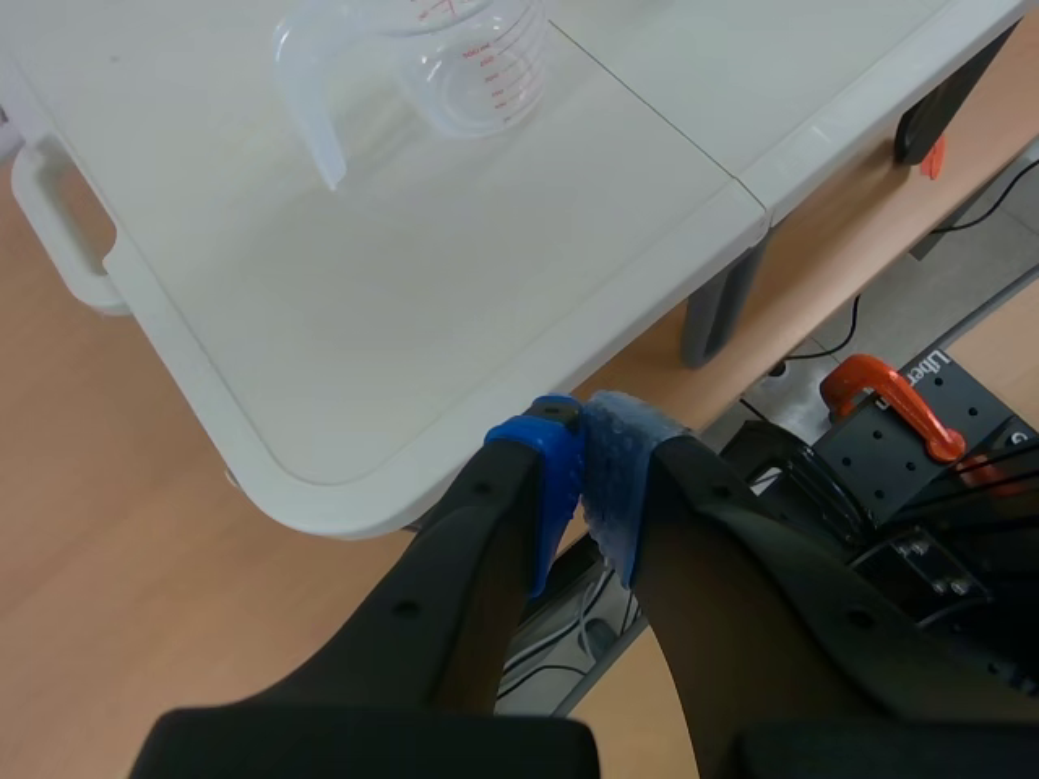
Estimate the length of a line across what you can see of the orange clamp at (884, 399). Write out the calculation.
True span ≈ 10.0 cm
Opposite edges: (828, 375), (960, 433)
Apparent span = √((960 - 828)² + (433 - 375)²) = 144 px
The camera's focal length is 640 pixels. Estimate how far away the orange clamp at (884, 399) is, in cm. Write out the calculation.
Depth = focal length × true span / apparent span = 640 × 10.0 / 144 = 44.4 cm
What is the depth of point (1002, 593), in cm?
36.3
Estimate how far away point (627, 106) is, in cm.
32.5
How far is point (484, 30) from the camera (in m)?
0.266
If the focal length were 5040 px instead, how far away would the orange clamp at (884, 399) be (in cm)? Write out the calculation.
Depth = focal length × true span / apparent span = 5040 × 10.0 / 144 = 350.0 cm
